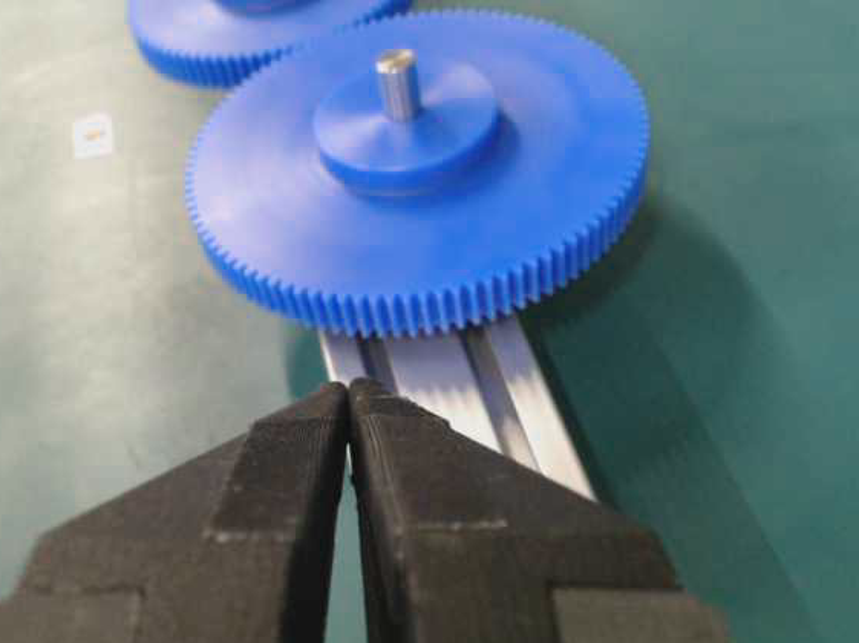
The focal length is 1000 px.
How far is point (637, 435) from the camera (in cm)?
29.6
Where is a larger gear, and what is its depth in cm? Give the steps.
Position in the image: (357, 222)
Endpoints: (191, 217), (647, 131)
Size in the image = √((647 − 191)² + (217 − 131)²) = 464 px
True size ≈ 14.5 cm
Distance = focal length × true size / size in the image = 1000 × 14.5 / 464 = 31.2 cm
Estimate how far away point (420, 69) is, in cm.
33.0
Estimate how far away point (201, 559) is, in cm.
8.0
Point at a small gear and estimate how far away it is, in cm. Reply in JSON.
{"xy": [201, 42], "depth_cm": 38.6}
